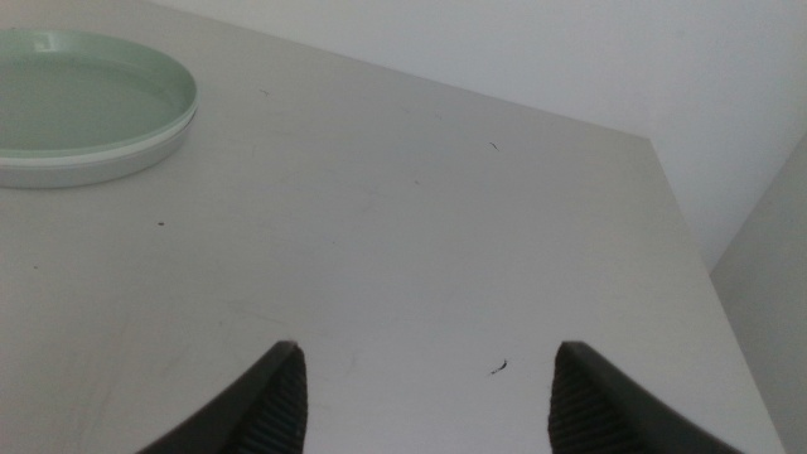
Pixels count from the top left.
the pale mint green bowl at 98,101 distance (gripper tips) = 40.5 centimeters
